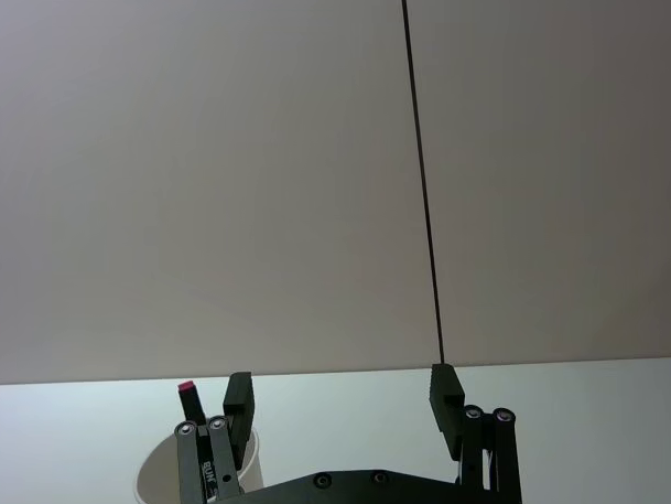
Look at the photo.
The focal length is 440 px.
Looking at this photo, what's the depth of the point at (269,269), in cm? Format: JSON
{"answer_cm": 53.7}
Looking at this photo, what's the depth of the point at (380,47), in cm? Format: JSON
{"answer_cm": 42.6}
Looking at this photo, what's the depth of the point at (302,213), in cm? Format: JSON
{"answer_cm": 50.3}
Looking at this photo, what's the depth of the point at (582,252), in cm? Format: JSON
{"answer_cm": 46.7}
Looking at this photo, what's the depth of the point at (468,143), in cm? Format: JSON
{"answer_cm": 44.5}
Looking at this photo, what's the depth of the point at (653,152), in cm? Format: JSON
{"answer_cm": 41.9}
